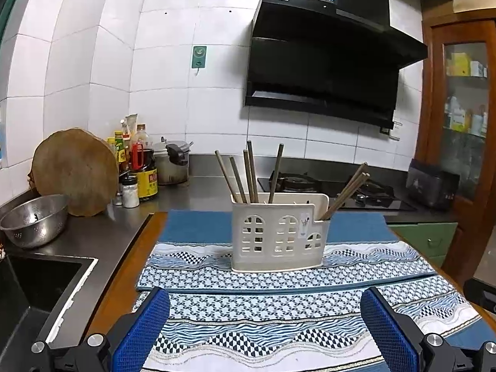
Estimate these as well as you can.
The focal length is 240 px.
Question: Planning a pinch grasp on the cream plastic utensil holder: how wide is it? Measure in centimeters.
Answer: roughly 18.7 centimetres

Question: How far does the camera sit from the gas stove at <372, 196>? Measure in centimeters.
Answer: It's 110.0 centimetres away.

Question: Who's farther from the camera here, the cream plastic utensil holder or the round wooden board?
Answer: I'd go with the round wooden board.

